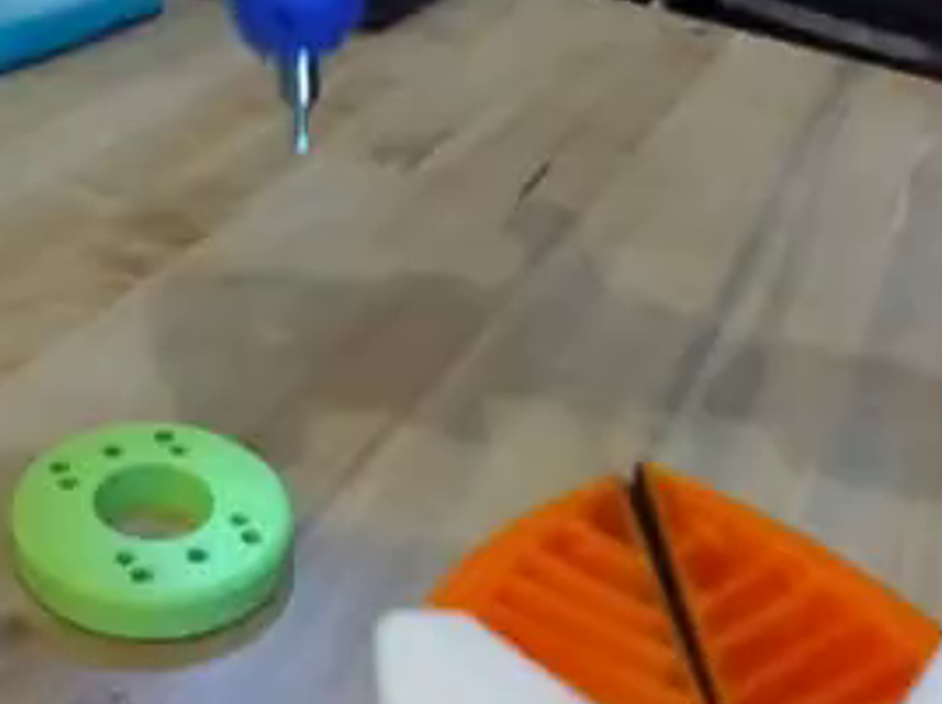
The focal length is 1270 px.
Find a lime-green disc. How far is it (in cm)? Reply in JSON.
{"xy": [148, 502], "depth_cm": 42.0}
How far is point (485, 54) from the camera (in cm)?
81.2
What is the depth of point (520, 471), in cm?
47.0
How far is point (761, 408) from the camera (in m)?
0.52
